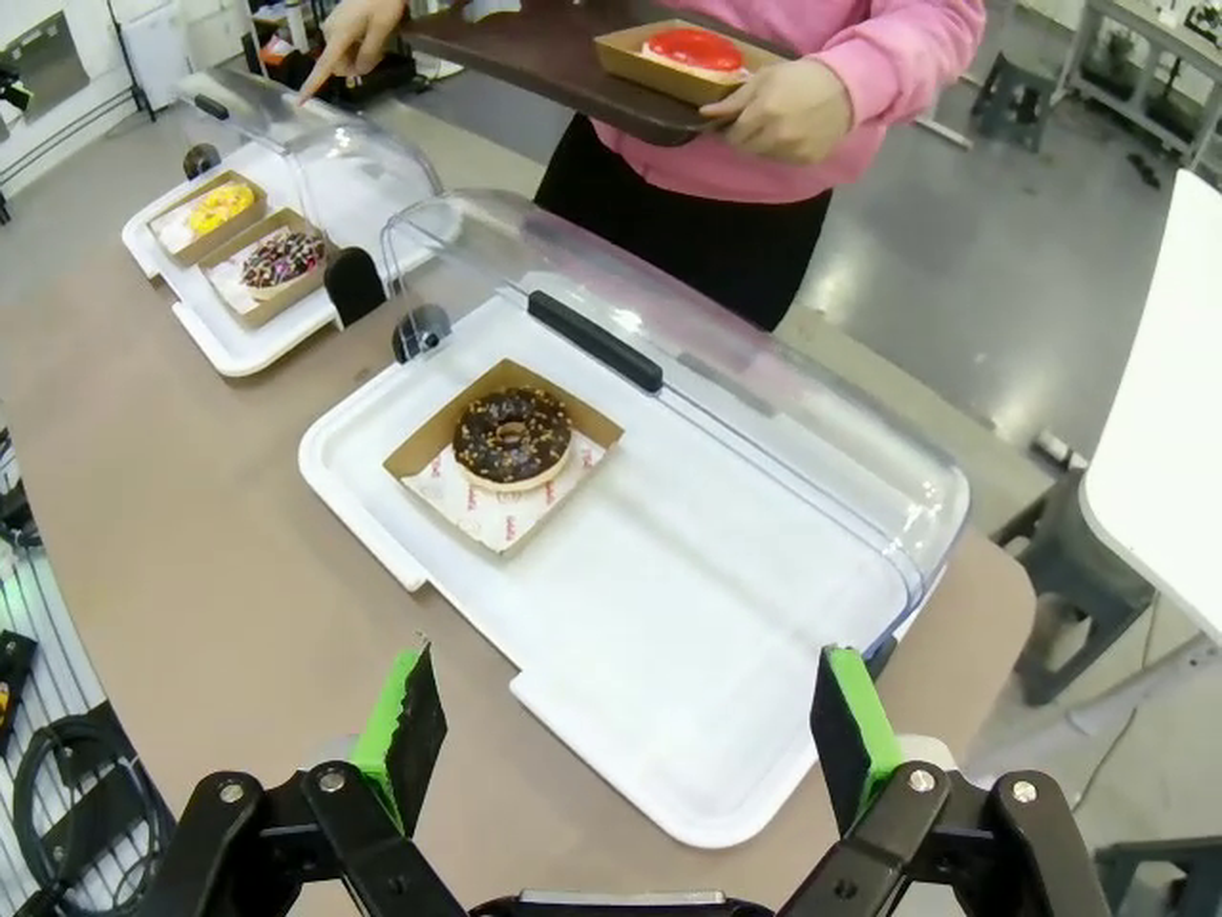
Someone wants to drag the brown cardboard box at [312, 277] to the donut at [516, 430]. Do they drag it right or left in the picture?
right

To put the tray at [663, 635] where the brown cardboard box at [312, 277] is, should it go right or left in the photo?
left

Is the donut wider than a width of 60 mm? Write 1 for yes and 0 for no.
1

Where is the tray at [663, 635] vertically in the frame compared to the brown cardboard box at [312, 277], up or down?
down

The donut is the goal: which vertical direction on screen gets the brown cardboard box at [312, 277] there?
down

